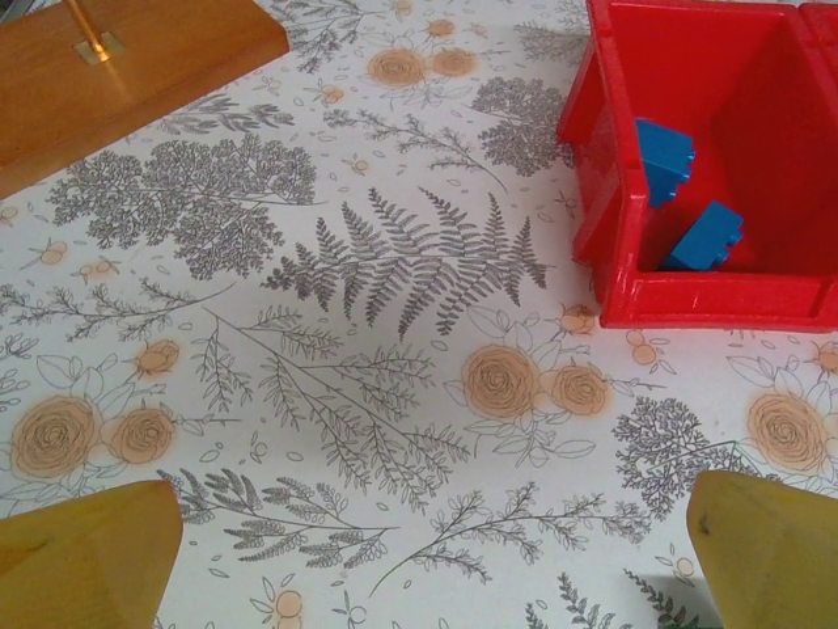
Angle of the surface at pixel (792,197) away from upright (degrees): 0
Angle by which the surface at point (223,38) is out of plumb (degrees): 88
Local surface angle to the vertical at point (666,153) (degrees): 87
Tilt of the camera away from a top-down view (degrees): 26
